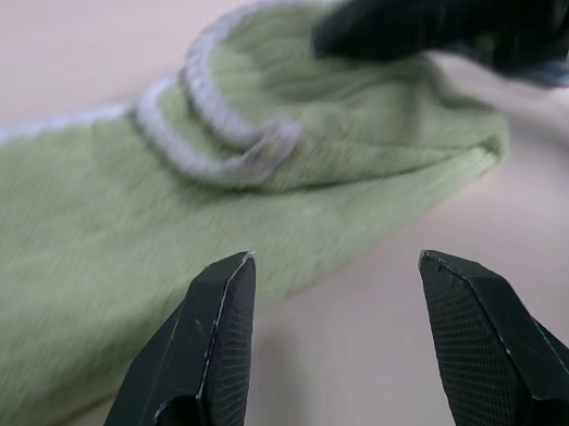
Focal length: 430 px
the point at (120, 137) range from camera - 164 millimetres
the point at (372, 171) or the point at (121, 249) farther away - The point at (372, 171)
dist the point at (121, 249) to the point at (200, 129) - 56 millimetres
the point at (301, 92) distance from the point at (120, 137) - 72 millimetres
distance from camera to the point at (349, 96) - 174 millimetres
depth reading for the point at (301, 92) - 175 millimetres
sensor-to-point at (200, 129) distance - 163 millimetres
